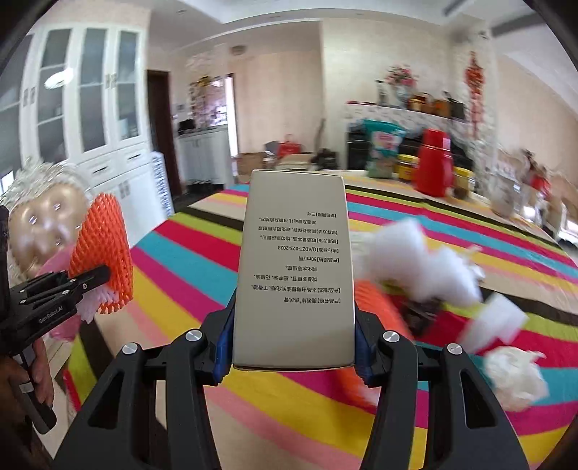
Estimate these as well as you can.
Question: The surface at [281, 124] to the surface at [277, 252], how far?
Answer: 13.7 feet

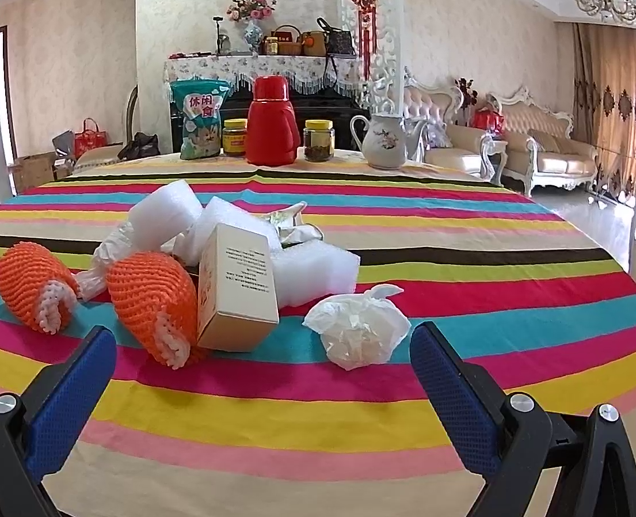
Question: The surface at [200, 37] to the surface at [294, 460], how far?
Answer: 9.6 feet

